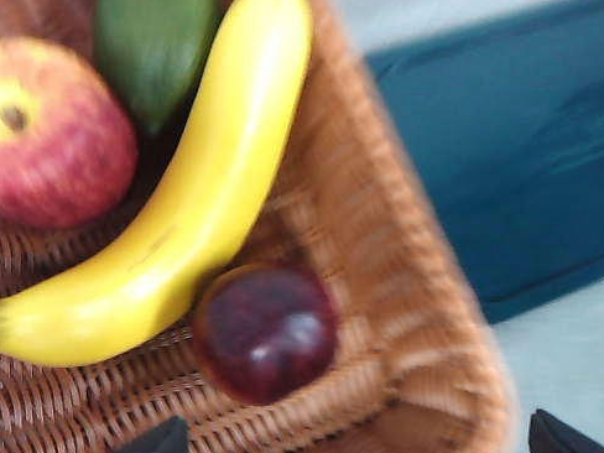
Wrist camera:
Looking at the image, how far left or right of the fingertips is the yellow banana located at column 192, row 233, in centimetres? left: 7.2
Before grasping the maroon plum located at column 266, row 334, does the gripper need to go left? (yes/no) Yes
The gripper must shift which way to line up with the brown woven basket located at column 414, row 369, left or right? right
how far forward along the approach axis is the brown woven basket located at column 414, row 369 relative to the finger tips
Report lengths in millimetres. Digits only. 126
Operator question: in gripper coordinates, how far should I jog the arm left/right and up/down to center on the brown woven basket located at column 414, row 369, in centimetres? right: 2.4, then down: 5.3
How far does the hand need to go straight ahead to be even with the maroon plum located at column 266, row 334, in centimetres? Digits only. 9.0
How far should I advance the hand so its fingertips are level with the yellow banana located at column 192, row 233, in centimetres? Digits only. 12.5
